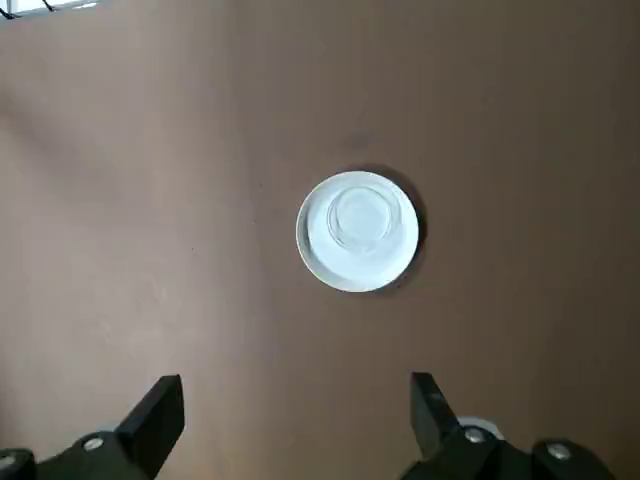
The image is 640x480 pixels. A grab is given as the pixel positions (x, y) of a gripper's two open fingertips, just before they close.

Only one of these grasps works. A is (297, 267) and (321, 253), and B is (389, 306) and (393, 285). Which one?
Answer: A

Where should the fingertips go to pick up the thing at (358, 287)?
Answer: [[400, 228], [423, 226]]

